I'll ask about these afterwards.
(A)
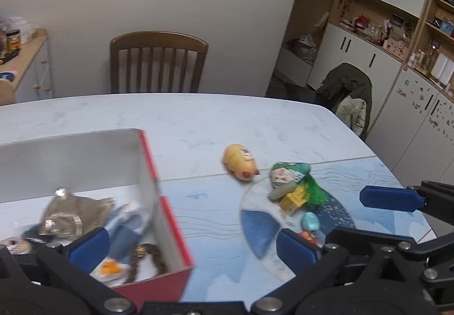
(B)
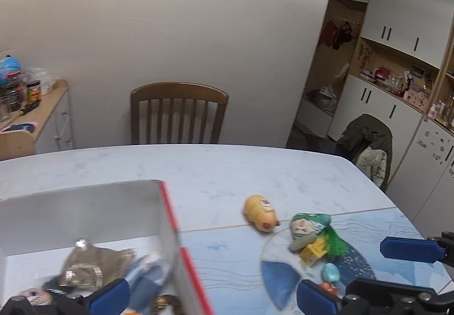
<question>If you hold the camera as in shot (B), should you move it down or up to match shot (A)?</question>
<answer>down</answer>
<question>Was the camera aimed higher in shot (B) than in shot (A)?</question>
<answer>yes</answer>
